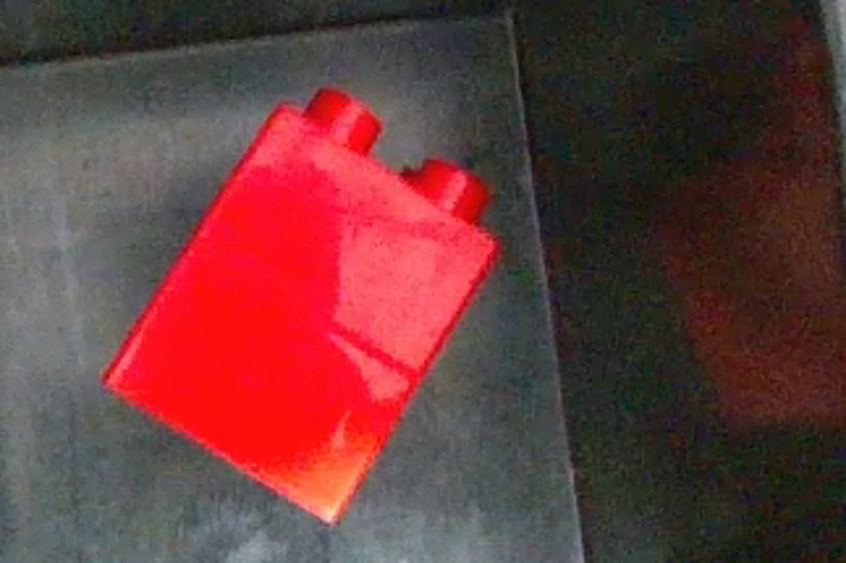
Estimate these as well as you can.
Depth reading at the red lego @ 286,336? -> about 0.118 meters
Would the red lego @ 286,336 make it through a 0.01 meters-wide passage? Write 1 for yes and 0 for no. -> 0
